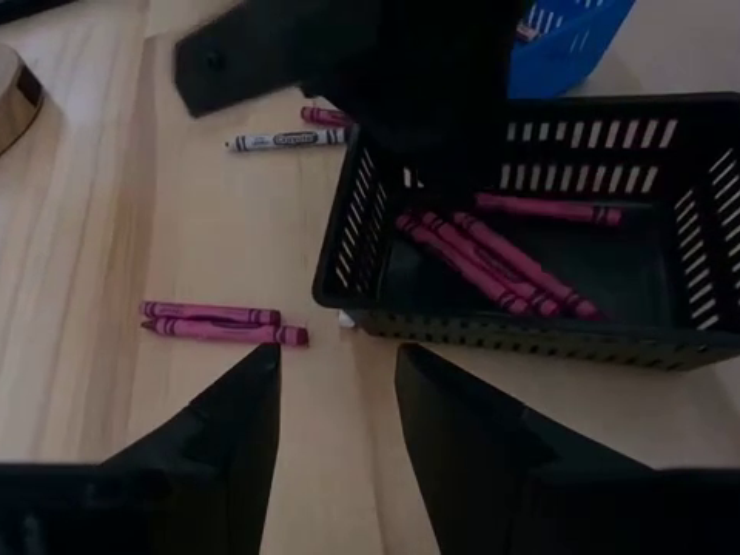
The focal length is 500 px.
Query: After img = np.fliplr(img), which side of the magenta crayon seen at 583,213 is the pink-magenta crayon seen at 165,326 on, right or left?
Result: right
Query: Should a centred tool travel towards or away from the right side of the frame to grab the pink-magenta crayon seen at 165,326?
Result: away from
